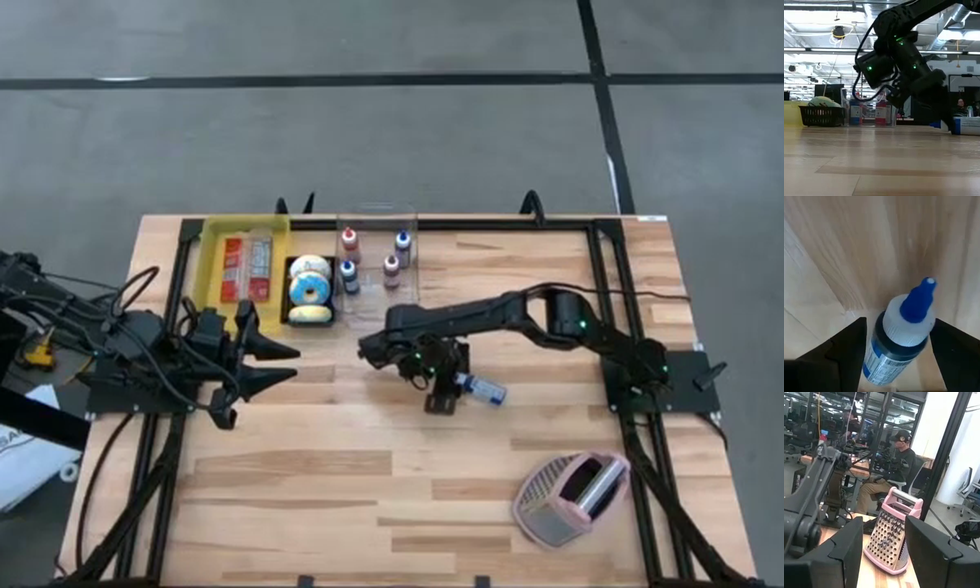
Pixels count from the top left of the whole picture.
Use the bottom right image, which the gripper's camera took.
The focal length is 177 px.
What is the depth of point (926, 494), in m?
0.71
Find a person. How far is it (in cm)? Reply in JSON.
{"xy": [899, 457], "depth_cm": 207.1}
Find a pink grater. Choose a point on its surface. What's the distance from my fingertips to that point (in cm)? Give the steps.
Where the fingertips would meet: pixel (886, 522), depth ≈ 11.0 cm
Pink grater: pixel (893, 531), depth ≈ 55.0 cm
Forward = object depth - fingertip depth = 55.0 - 11.0 = 44.0 cm
Right of the fingertips ≈ 6.4 cm
Down from the fingertips ≈ 10.4 cm
Straight-line distance = √(forward² + right² + down²) = √(44.0² + 6.4² + 10.4²) = 45.7 cm
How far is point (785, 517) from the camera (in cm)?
25.4
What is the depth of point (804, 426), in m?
4.21
